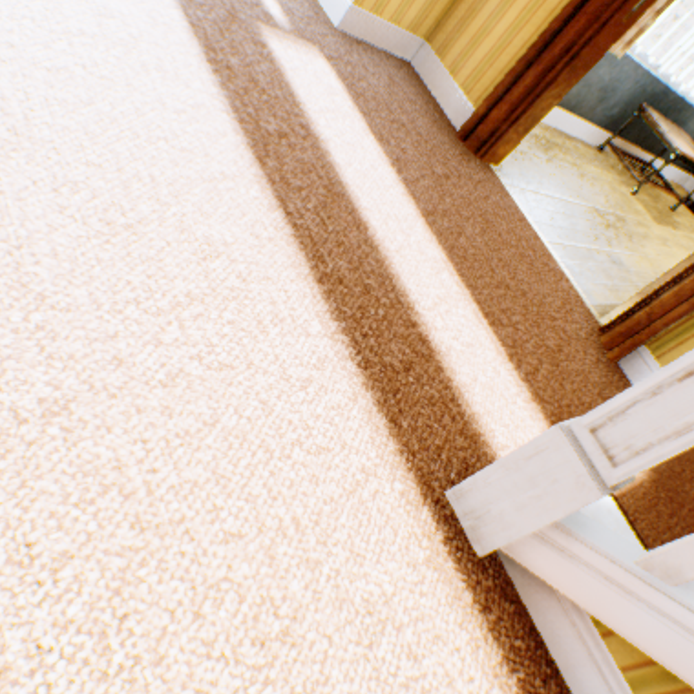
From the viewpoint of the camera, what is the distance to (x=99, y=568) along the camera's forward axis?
1061 millimetres

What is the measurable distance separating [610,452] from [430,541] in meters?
0.52

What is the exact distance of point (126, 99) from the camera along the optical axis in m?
1.90

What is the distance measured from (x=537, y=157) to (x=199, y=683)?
4258 mm

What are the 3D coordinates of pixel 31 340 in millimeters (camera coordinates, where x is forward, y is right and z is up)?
(1241, -660, 12)

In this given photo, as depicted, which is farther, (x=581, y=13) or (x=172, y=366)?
(x=581, y=13)

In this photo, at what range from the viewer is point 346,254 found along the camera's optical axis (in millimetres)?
2118

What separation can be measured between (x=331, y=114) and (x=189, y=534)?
83.9 inches

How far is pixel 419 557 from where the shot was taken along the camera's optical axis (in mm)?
1499

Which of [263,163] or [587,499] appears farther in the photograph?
[263,163]

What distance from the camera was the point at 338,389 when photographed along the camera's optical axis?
1.69m

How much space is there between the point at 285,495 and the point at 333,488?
0.14 m

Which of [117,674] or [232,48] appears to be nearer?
[117,674]

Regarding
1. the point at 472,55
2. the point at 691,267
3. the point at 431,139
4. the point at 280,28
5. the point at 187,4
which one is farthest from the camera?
the point at 472,55

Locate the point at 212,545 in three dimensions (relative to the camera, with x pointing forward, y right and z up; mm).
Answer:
(1206, -276, -410)

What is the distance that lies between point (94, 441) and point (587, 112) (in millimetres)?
5457

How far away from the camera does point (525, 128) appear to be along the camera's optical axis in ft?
11.4

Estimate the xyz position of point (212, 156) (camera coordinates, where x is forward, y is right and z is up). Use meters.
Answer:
(1.99, -0.45, 0.64)

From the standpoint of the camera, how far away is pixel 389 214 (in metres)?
2.49

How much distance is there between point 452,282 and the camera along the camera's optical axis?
8.09 feet

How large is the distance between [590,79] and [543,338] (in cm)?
336

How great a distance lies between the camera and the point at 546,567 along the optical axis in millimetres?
1510

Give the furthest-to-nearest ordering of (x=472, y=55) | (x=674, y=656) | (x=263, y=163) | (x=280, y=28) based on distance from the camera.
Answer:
(x=472, y=55) → (x=280, y=28) → (x=263, y=163) → (x=674, y=656)
